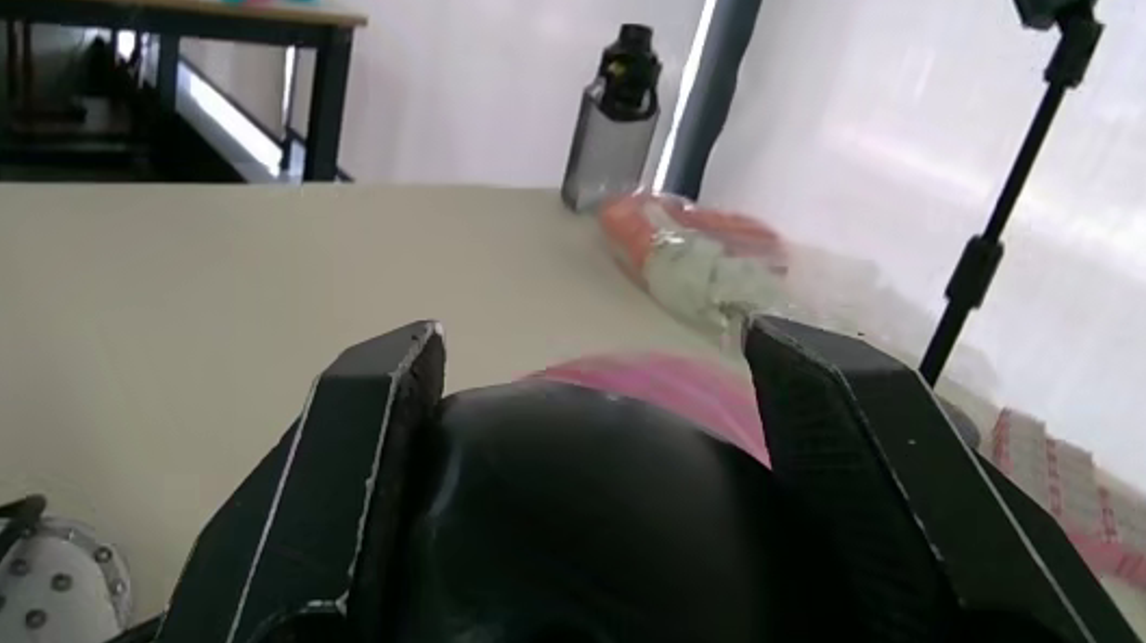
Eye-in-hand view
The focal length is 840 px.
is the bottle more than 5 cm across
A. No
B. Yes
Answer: B
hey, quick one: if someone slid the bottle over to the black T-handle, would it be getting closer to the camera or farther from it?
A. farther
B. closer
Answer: B
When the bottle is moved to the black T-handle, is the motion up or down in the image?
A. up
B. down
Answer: B
